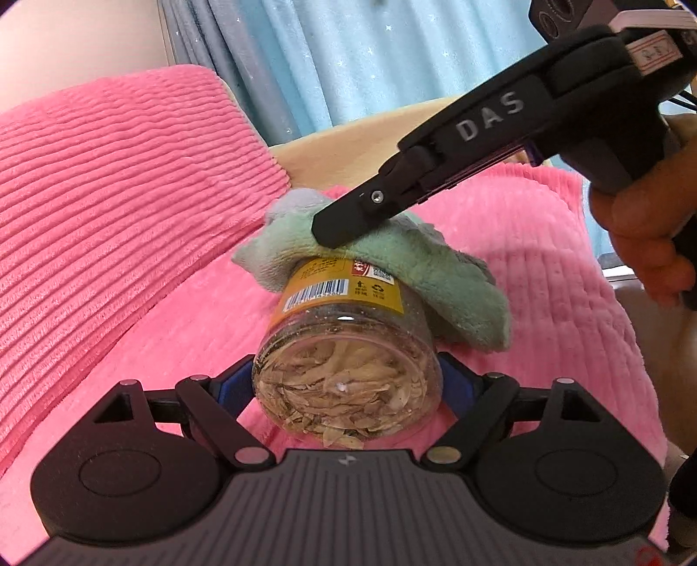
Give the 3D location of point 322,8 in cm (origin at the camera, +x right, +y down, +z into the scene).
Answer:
(-6.1, -64.8, 56.1)

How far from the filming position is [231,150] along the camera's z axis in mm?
615

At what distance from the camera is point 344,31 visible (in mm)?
586

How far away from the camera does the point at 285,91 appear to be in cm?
74.0

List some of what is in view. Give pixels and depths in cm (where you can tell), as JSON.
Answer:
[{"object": "clear plastic jar", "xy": [346, 362]}, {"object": "green-and-grey fleece cloth", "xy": [410, 279], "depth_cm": 14.7}]

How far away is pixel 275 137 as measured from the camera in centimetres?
77.9

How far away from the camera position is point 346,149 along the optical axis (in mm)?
689

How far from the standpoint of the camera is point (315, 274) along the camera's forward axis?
145 mm

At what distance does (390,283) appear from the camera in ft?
0.456

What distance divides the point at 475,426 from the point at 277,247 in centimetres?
13.4

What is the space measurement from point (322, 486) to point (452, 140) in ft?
0.318

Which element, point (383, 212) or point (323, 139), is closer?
point (383, 212)

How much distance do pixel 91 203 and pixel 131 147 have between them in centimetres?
13.0

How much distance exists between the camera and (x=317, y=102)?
28.34 inches

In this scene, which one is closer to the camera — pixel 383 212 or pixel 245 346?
pixel 383 212

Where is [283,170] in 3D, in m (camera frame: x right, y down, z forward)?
(-0.153, -0.271, 0.735)

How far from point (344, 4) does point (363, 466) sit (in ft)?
2.788

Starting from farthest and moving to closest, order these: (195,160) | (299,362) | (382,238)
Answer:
1. (195,160)
2. (382,238)
3. (299,362)
